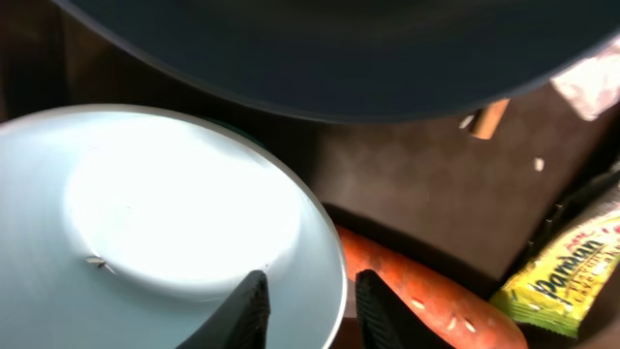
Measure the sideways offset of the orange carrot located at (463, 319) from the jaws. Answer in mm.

72 mm to the right.

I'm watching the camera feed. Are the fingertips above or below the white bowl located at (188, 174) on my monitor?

Below.

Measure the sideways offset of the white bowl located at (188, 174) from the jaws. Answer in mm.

43 mm to the left.

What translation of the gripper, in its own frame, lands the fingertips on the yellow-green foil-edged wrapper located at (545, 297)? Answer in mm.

129 mm to the right, 63 mm down, 53 mm forward.

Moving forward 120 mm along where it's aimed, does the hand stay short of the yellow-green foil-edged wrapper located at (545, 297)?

No.

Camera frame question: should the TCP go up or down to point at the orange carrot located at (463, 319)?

Down.

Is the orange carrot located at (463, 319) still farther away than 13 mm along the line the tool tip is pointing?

Yes.

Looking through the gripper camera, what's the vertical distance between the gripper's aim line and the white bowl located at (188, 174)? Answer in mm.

24 mm up.

